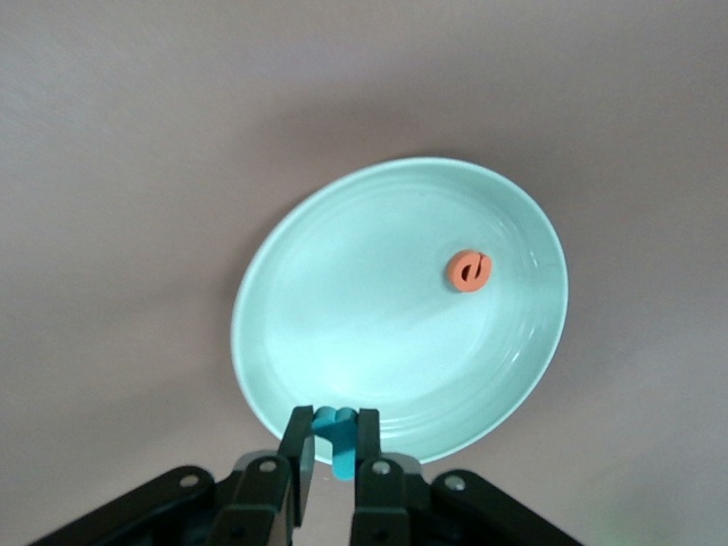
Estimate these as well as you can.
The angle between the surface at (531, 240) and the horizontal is 46 deg.
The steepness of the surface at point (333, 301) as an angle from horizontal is 2 deg.
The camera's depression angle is 65 deg.
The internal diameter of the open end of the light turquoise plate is 18.5 cm.
